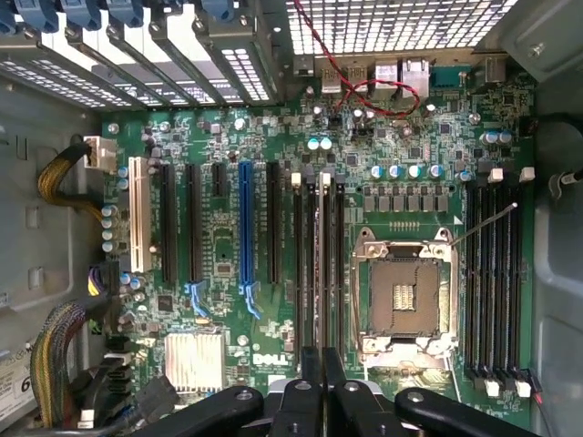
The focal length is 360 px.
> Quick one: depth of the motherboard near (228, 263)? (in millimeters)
276 millimetres
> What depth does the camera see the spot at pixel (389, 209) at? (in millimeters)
260 millimetres
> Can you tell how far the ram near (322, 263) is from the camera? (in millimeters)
263 millimetres
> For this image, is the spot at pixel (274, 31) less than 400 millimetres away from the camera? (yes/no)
yes
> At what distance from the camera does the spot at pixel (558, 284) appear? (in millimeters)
231 millimetres
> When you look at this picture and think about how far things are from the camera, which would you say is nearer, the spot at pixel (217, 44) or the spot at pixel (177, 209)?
the spot at pixel (217, 44)
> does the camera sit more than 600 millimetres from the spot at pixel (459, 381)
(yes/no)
no
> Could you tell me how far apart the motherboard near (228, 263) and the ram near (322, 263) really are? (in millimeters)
72 millimetres
